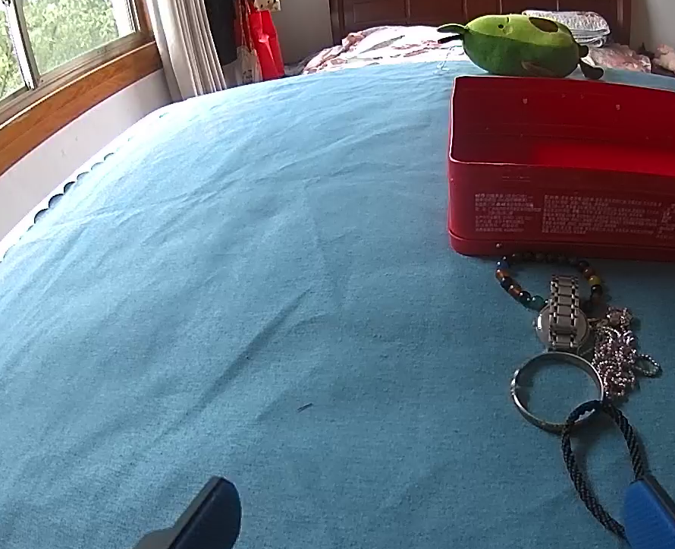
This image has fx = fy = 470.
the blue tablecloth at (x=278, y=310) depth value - 11.9in.
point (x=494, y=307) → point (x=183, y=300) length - 8.7in.
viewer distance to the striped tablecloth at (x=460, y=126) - No striped tablecloth in this image.
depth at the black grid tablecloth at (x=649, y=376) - Not in the image.
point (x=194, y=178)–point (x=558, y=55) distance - 21.3in.
